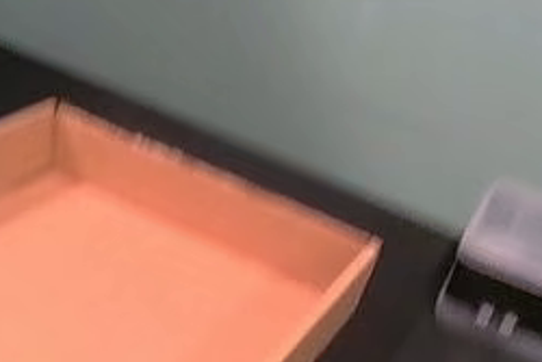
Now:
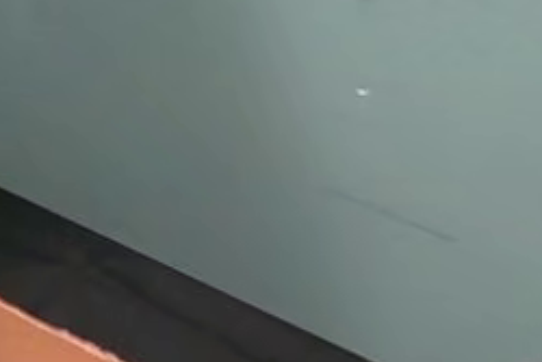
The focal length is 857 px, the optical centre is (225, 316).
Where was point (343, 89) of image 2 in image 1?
[351, 4]
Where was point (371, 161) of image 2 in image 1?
[374, 69]
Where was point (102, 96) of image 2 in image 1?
[135, 17]
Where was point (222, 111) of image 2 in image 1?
[243, 28]
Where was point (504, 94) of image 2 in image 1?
[490, 4]
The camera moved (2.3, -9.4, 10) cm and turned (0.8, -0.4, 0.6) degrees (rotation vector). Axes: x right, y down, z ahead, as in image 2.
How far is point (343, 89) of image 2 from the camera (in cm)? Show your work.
Same point in image 1: (351, 4)
Lens distortion: small
Without the rotation = (351, 4) rotated by (-0.8, 0.4, -0.6) degrees = (353, 16)
Parallax in y = 16 − 89 = -73 px
Pixels from centre = 16 − 316 = -300 px
Depth = (focal length × move down − pixels from centre × move ahead) ÷ parallax = (857 × (-9.4) − (-300) × 10) ÷ (-73) = (-8055.8 − (-3000)) ÷ (-73) = -5055.8 ÷ (-73) = 69.3 cm
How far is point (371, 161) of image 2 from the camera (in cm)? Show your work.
Same point in image 1: (374, 69)
Lens distortion: small
Without the rotation = (374, 69) rotated by (-0.8, 0.4, -0.6) degrees = (377, 80)
Parallax in y = 80 − 161 = -81 px
Pixels from centre = 80 − 316 = -236 px
Depth = (focal length × move down − pixels from centre × move ahead) ÷ parallax = (857 × (-9.4) − (-236) × 10) ÷ (-81) = (-8055.8 − (-2360)) ÷ (-81) = -5695.8 ÷ (-81) = 70.3 cm
